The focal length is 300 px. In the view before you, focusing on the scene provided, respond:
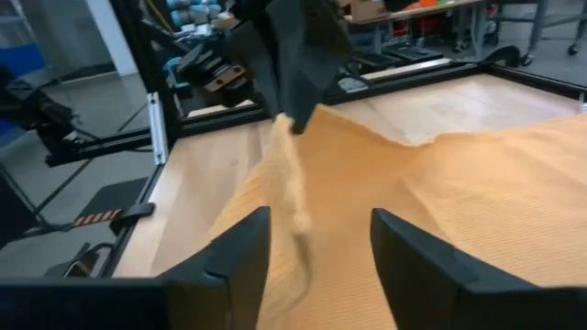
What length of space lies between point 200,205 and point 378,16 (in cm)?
272.4

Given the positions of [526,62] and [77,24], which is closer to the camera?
[526,62]

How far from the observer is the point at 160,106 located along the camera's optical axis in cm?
59.3

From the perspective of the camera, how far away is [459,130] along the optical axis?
473 mm

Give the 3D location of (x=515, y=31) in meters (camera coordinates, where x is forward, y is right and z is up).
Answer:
(3.708, 2.776, 1.703)

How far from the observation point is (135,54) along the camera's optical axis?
556 mm

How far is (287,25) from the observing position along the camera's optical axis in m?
0.178

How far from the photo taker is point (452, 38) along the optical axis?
4.115 metres

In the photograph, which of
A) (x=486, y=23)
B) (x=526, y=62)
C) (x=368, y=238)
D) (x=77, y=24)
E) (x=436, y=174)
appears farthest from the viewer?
(x=77, y=24)

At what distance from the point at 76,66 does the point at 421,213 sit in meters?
6.062

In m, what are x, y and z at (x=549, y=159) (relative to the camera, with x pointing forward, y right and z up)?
(0.368, 0.318, 0.009)

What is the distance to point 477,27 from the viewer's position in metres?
3.138

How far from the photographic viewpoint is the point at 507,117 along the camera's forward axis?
0.480m

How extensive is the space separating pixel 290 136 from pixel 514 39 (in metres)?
4.509

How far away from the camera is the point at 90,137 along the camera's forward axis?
67.5cm

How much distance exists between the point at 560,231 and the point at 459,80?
486 mm

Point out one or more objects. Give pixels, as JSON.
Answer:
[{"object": "raised ridge", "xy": [289, 198]}]

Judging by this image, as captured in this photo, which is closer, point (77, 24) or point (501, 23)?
point (501, 23)
